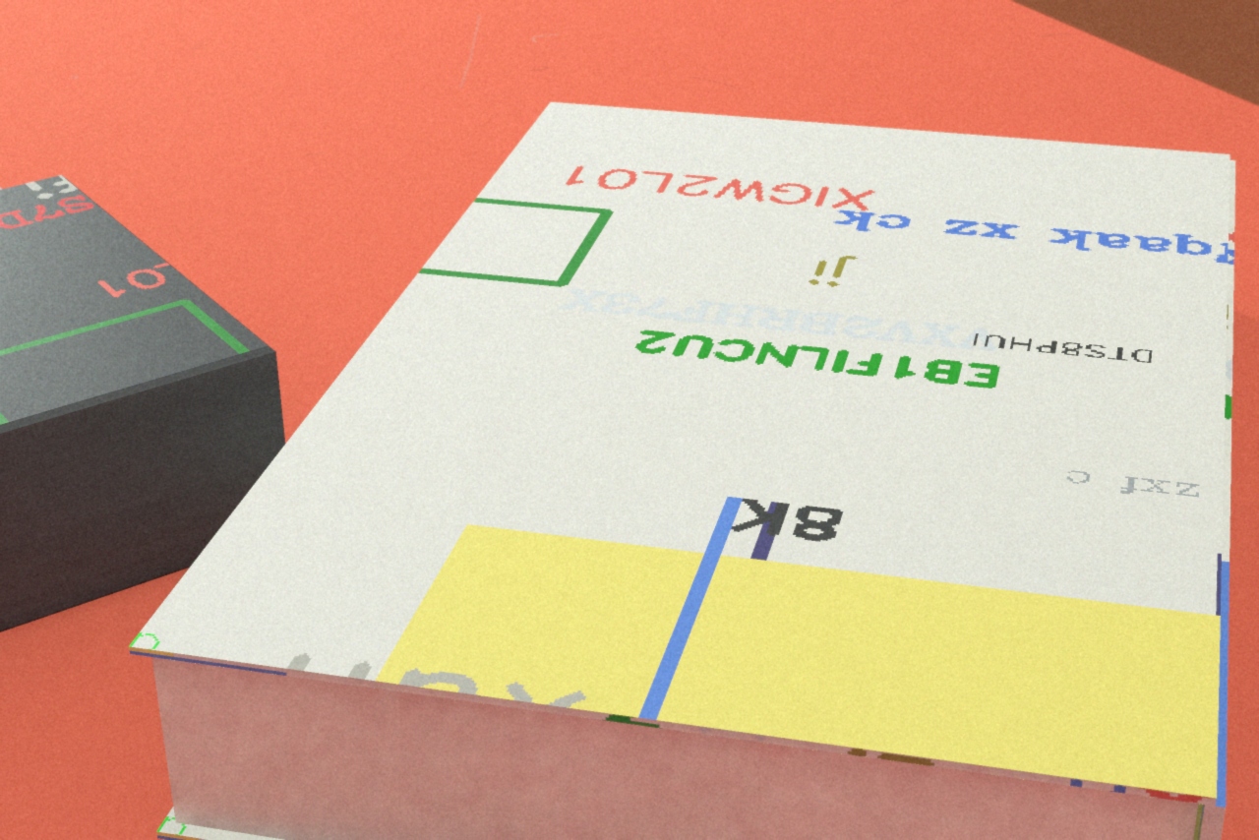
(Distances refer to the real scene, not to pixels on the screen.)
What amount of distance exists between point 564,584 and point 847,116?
0.224 metres

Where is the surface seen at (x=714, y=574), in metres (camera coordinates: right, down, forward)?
(0.010, 0.018, 0.252)

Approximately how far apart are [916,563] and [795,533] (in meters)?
0.015

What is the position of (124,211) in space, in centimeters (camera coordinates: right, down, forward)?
(-9.6, -3.9, 41.3)

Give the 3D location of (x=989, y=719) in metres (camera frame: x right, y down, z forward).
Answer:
(0.037, 0.031, 0.227)

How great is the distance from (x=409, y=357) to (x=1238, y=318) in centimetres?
14.9

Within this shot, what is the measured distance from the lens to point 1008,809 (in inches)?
8.84

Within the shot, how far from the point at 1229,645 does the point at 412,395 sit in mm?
112

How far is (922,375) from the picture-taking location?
294 millimetres

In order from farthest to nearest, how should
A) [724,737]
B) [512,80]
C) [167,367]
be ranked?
1. [512,80]
2. [167,367]
3. [724,737]

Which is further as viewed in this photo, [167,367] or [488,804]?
[167,367]

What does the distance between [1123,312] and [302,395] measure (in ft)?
0.422

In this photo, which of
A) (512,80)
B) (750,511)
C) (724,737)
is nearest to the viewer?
(724,737)

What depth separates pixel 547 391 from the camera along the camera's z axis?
291 mm

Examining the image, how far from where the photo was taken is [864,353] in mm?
300

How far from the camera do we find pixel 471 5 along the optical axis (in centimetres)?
51.8

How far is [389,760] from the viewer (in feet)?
0.794

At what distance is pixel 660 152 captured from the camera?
364mm

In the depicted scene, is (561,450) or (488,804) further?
(561,450)

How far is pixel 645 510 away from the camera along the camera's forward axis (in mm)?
264

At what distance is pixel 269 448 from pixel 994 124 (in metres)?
0.201

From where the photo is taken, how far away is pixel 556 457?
0.905 feet

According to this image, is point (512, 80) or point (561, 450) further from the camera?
point (512, 80)
